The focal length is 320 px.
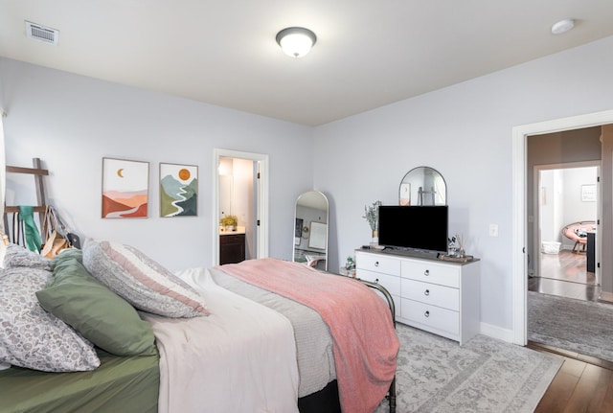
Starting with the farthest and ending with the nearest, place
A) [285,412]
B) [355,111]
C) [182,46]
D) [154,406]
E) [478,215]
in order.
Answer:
[355,111] > [478,215] > [182,46] > [285,412] > [154,406]

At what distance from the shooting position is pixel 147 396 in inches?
45.0

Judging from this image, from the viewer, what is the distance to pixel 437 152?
368 centimetres

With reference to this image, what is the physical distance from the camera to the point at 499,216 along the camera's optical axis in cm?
317

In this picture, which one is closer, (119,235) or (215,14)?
(215,14)

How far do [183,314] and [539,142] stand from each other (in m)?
6.32

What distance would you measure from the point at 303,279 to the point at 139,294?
1.10m

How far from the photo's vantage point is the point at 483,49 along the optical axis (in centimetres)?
270

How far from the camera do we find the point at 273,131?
4805 mm

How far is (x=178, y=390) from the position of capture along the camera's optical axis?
118 centimetres

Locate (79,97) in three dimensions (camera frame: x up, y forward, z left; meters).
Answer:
(1.12, 3.24, 2.34)

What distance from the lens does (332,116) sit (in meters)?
4.68

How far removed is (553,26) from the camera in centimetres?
235

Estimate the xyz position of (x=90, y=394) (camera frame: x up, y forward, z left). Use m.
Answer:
(-0.62, 1.04, 0.71)

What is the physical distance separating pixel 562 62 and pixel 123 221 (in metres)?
4.57

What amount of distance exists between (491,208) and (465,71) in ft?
4.60

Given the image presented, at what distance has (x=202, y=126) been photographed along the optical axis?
13.4ft

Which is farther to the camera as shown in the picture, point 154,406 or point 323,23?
point 323,23

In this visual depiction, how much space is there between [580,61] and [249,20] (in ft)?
9.07

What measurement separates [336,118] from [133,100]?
270 centimetres

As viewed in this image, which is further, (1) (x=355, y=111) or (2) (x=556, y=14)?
(1) (x=355, y=111)

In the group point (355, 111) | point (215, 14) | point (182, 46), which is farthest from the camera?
point (355, 111)

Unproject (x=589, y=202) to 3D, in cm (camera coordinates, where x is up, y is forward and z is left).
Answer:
(11, 870, -779)
